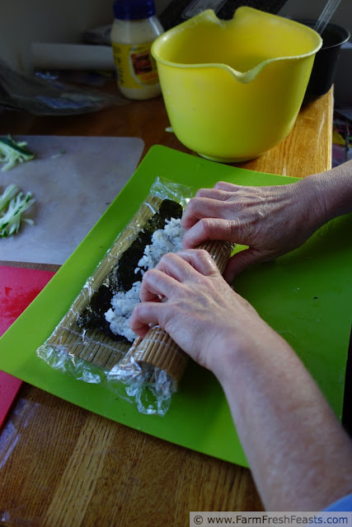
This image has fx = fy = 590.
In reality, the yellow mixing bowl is 22.4 cm wide.
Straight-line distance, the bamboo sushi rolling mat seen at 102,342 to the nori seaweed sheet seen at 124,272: 9.0 cm.
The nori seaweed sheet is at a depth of 65.6 cm.
